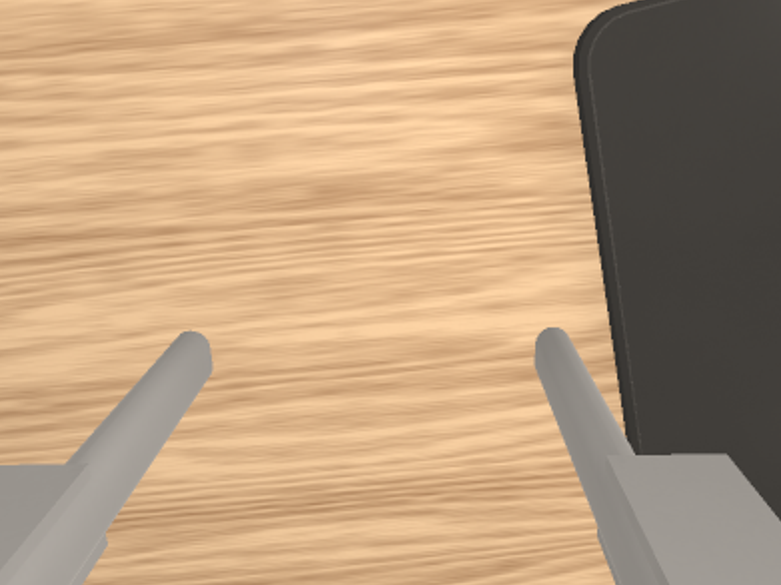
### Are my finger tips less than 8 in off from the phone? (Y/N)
Y.

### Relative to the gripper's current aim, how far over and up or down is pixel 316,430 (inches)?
Left by 0.7 in, then down by 1.2 in.

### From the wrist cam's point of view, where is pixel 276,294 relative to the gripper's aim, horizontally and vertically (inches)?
Left by 1.0 in, then up by 0.3 in.

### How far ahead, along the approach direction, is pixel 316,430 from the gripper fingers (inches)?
0.7 in.

